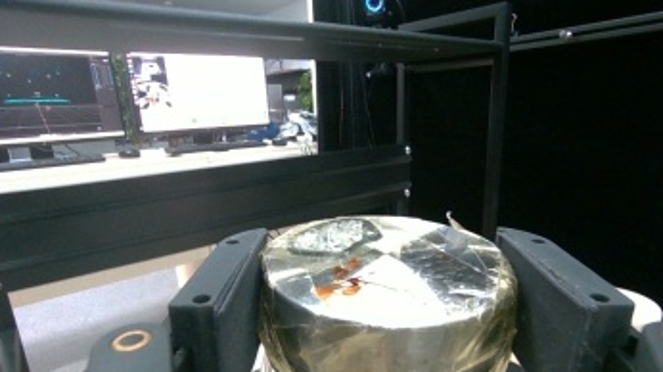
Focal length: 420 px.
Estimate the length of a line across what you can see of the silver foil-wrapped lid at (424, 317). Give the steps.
Physical size ~ 5.2 cm
Edges: (261, 317), (514, 317)
Size in pixels = 514 - 261 = 253 px
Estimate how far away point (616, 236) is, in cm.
96.3
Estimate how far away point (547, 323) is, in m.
0.081
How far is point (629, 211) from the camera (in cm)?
92.9
